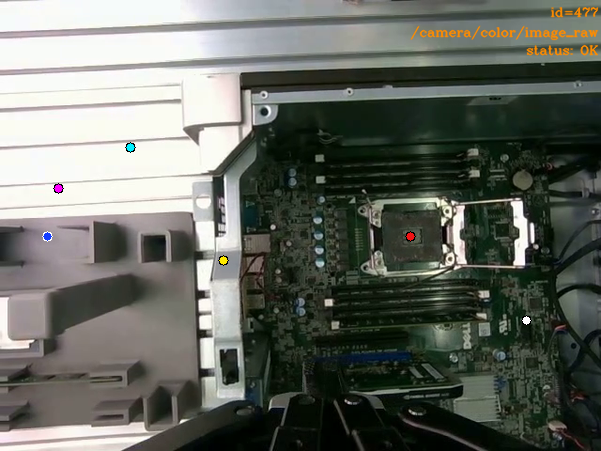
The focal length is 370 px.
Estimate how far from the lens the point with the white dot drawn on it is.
around 36.6cm
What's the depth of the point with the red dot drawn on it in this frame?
around 36.3cm
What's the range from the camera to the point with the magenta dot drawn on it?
around 37.8cm
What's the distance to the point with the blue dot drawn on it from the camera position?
around 37.1cm
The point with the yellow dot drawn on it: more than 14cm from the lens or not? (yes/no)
yes
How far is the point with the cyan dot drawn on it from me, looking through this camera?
around 38.0cm
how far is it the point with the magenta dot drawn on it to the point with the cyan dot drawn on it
around 8.5cm
